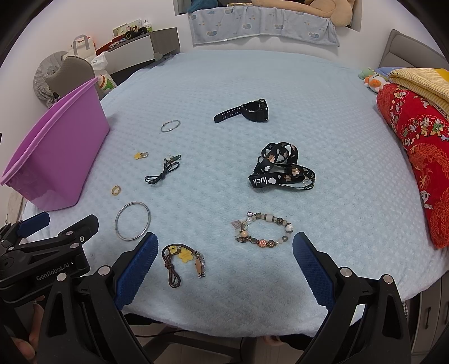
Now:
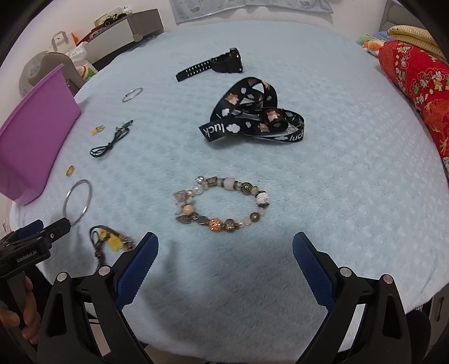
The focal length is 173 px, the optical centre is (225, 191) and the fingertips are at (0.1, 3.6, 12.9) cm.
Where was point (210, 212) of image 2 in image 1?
[257, 235]
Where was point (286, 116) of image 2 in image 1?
[303, 171]
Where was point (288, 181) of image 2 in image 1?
[303, 217]
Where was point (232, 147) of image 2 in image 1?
[268, 192]
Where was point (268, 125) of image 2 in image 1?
[291, 176]
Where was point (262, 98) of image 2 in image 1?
[288, 155]
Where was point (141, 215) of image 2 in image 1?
[207, 236]
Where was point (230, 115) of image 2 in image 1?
[269, 170]
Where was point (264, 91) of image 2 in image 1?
[291, 152]
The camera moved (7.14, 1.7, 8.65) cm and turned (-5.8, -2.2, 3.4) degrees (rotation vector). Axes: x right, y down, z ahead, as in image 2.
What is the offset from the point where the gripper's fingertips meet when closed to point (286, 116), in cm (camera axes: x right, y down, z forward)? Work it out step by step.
Match in image 1: (303, 171)
Lens distortion: too large to triangulate
Depth by eye: about 18.3 cm
Right of the camera: about 7.2 cm
Down from the camera: about -8.9 cm
Offset = (right, down, depth) - fingertips = (7.2, -8.9, 18.3) - (0.1, 3.6, 12.9) = (7.1, -12.5, 5.4) cm
Between the fingers? no
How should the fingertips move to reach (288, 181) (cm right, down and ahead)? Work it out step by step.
Match in image 1: (303, 217)
Lens distortion: too large to triangulate
Depth by eye: about 15.5 cm
Right of the camera: about 5.9 cm
Down from the camera: about -0.9 cm
Offset = (right, down, depth) - fingertips = (5.9, -0.9, 15.5) - (0.1, 3.6, 12.9) = (5.8, -4.5, 2.6) cm
Between the fingers? no
